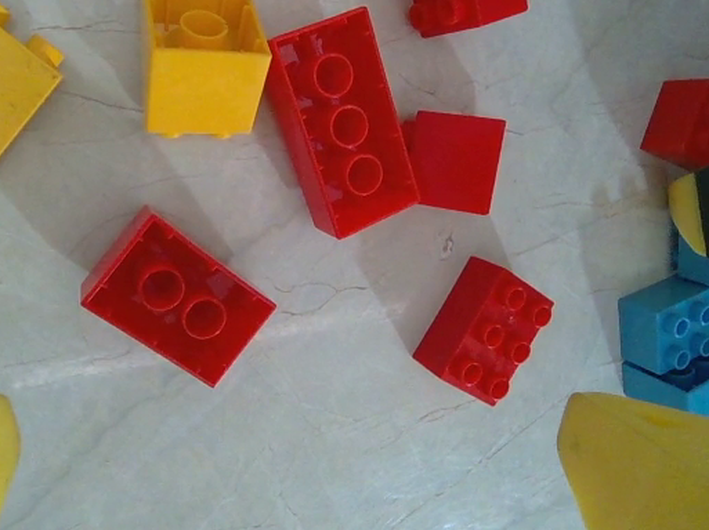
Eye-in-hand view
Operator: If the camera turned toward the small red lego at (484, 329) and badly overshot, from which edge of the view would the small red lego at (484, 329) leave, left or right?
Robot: left
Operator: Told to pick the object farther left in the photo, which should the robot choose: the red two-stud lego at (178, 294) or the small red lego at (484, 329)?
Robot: the red two-stud lego
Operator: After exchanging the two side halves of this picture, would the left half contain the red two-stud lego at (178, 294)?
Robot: no
